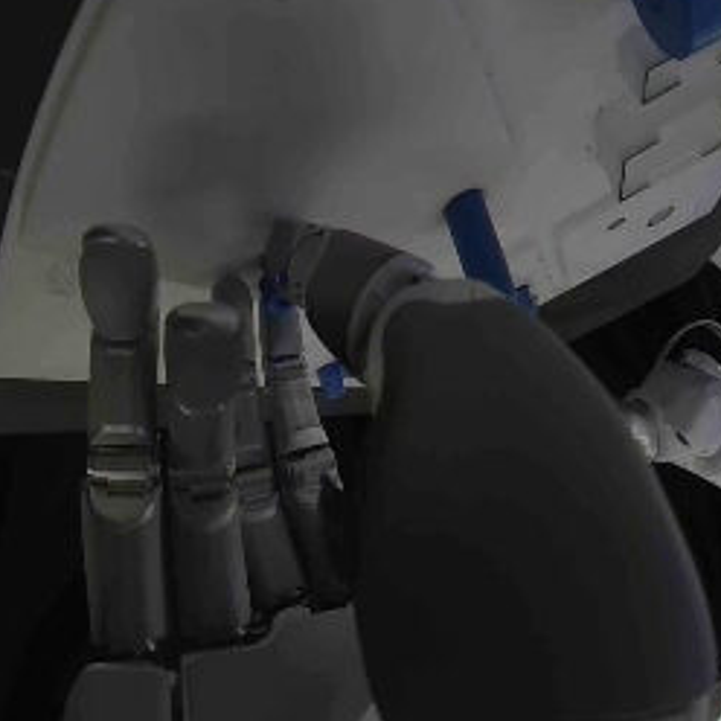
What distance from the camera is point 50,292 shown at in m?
0.12

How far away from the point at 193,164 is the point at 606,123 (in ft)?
0.48

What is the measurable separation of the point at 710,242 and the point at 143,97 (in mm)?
604

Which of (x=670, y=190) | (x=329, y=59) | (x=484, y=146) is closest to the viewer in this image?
(x=329, y=59)

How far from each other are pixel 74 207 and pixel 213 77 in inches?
1.70

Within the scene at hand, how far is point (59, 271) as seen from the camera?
0.11m

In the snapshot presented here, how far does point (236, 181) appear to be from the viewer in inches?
3.67

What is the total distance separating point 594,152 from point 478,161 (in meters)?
0.08

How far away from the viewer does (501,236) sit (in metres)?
0.20

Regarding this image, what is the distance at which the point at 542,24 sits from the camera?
3.40 inches

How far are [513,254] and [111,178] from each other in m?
0.21

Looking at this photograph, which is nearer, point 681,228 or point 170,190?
point 170,190

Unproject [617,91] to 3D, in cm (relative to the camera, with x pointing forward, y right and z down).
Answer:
(11.5, 9.6, -8.3)

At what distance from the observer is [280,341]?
129mm

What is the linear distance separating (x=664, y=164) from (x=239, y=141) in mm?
173

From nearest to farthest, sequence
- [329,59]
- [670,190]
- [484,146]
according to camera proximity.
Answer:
[329,59]
[484,146]
[670,190]

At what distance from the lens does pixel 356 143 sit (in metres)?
0.10

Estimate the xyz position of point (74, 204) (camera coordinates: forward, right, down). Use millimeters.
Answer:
(76, -68, -30)

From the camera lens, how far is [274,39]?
0.07 m

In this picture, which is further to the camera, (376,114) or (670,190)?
(670,190)

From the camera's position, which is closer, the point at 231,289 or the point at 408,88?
the point at 408,88

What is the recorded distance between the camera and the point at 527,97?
0.11 meters

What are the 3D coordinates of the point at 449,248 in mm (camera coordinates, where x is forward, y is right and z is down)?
(164, 38, -39)
